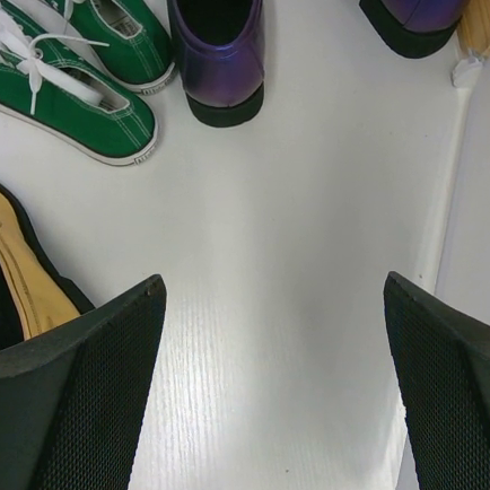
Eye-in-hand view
Q1. Does the right side of the frame lie nearer to the sneaker at (5, 61) than the left side does?
A1. no

Q2. Does the left side of the frame lie nearer to the sneaker at (5, 61) than the right side does?
A2. yes

